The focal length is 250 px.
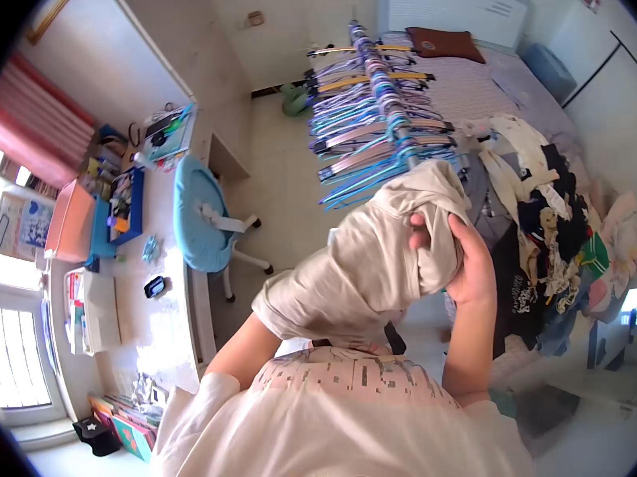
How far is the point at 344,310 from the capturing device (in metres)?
0.301

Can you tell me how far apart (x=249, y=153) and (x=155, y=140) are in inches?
27.71

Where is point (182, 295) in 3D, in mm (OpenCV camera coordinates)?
(-456, 185, 708)

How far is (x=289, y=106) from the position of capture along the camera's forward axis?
1.458 m

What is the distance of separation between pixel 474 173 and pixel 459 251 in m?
0.698

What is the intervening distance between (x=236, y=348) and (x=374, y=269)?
0.768 ft

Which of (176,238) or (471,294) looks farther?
(176,238)

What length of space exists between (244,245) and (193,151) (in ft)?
2.466

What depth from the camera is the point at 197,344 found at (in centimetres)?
70.0

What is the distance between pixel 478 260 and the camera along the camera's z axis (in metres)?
0.232

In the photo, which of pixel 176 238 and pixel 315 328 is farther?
pixel 176 238

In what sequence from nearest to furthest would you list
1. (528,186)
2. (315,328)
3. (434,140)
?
1. (315,328)
2. (434,140)
3. (528,186)

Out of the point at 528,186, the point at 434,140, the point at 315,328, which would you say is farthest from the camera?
the point at 528,186

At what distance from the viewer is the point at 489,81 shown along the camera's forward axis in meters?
0.899

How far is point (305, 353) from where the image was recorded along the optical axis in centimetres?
37.4

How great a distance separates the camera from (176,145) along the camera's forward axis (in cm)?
80.9

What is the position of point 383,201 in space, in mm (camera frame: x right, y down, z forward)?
(78, -45, 285)

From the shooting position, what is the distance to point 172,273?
0.746 m

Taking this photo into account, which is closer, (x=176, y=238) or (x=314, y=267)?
(x=314, y=267)

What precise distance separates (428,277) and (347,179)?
0.395 metres

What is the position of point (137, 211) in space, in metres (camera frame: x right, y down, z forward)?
(-0.732, -0.109, 0.784)

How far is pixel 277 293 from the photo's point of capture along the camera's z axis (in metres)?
0.307

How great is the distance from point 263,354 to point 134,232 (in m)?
0.807
